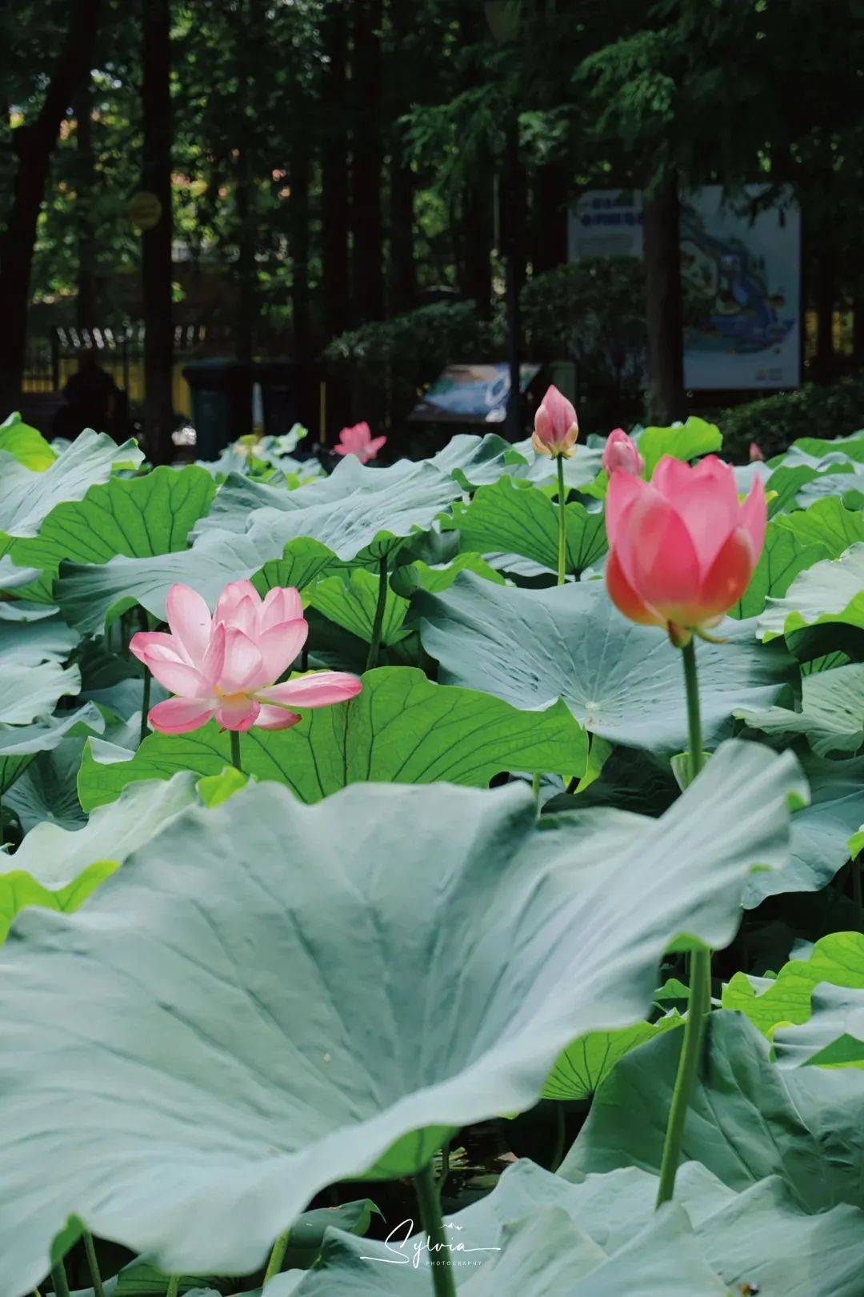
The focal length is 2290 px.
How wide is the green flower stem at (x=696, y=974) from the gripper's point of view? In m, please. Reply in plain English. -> The green flower stem at (x=696, y=974) is roughly 0.013 metres across.
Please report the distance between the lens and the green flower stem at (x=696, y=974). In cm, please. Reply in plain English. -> The range from the camera to the green flower stem at (x=696, y=974) is 187.1 centimetres.
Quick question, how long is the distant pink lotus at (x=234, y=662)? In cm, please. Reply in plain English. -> The maximum extent of the distant pink lotus at (x=234, y=662) is roughly 20.6 centimetres.
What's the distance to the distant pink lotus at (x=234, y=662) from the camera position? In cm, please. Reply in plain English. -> The distance from the camera to the distant pink lotus at (x=234, y=662) is 206.0 centimetres.
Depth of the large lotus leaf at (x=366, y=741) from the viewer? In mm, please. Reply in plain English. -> From the lens, the large lotus leaf at (x=366, y=741) is about 2135 millimetres away.
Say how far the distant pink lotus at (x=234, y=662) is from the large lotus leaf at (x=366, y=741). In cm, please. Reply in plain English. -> The distance from the distant pink lotus at (x=234, y=662) to the large lotus leaf at (x=366, y=741) is 15.8 centimetres.
